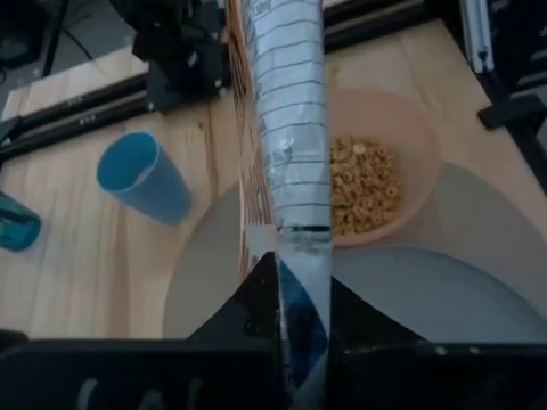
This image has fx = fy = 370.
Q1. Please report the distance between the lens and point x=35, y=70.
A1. About 233 cm.

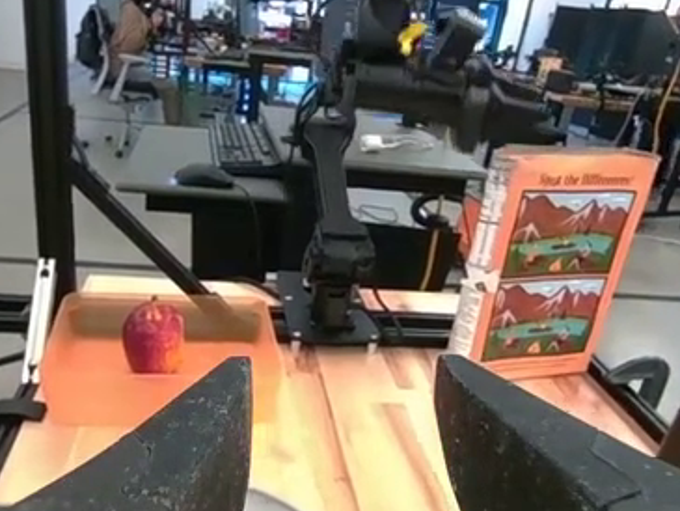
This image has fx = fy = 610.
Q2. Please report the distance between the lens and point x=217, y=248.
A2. About 124 cm.

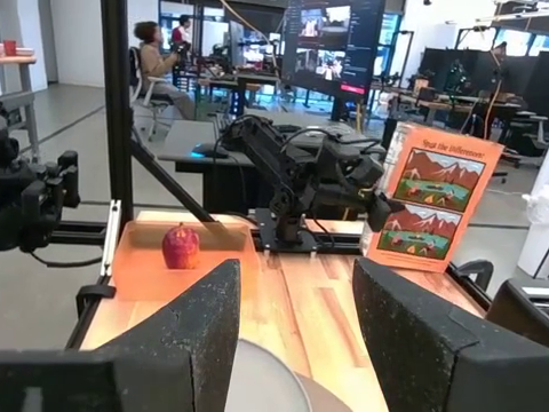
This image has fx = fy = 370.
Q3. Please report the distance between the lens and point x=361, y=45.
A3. About 116 cm.

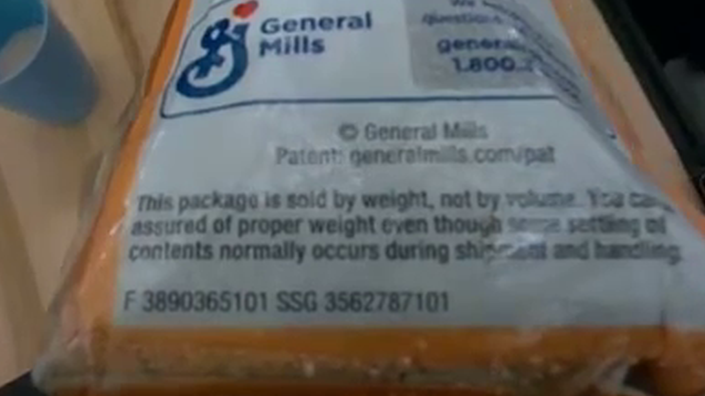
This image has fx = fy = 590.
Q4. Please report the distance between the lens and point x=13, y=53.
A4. About 38 cm.

